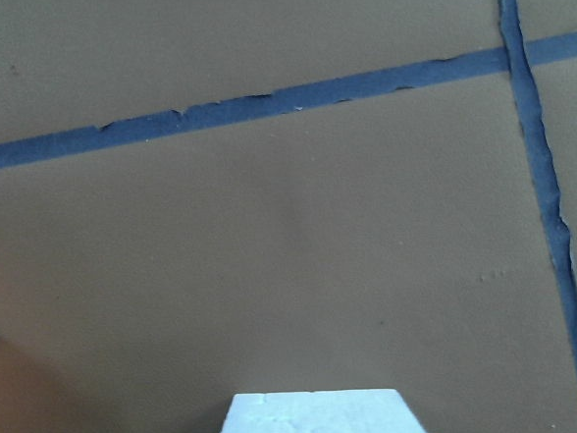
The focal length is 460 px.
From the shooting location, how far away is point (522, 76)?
18.0 centimetres

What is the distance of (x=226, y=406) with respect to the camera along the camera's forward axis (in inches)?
6.76

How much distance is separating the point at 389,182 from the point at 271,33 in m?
0.074

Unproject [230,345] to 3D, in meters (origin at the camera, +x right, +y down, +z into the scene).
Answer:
(-0.022, 0.049, 0.173)

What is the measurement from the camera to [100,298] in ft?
0.574

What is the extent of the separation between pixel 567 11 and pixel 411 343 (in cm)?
14.5

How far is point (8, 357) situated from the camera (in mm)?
173

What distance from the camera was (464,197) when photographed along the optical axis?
6.97 inches

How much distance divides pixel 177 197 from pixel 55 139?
0.053 metres

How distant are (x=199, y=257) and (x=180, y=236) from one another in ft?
0.037

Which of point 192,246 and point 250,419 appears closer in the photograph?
point 250,419

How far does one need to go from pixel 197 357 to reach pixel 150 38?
0.126 meters

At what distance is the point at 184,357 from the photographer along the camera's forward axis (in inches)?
6.82

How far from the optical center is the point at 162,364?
17.3cm

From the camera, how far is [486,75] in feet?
0.592

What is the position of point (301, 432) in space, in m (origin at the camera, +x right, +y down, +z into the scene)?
(0.004, 0.062, 0.129)

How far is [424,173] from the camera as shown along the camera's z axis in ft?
0.583

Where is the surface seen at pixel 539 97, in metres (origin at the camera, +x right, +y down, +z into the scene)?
(0.098, -0.047, 0.180)

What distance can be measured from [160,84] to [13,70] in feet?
0.193
